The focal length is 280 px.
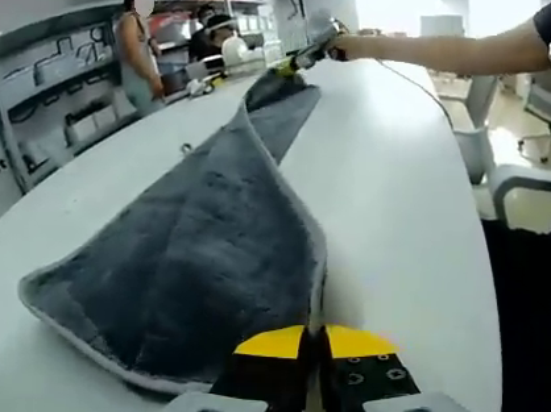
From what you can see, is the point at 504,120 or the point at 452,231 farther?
the point at 504,120

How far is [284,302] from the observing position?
0.471 feet

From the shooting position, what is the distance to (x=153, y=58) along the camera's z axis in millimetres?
1892

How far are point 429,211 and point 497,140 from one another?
8.579ft

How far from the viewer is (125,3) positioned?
1.62m

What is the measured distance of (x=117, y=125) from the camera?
7.314 feet

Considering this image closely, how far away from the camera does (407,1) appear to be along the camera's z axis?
3.96 metres

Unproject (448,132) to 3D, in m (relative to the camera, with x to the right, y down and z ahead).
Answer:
(0.234, -0.103, 0.321)

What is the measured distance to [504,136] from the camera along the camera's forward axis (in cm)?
194.0

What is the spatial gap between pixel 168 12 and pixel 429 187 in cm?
400.4

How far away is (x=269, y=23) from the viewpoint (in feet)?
14.11

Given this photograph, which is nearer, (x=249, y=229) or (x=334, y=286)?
(x=334, y=286)

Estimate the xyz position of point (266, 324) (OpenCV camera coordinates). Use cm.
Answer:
(-0.6, 6.1, 13.5)

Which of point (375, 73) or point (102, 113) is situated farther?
point (102, 113)

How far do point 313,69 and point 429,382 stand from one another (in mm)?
1497

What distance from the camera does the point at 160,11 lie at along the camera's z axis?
2.67m

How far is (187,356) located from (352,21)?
635.7 centimetres
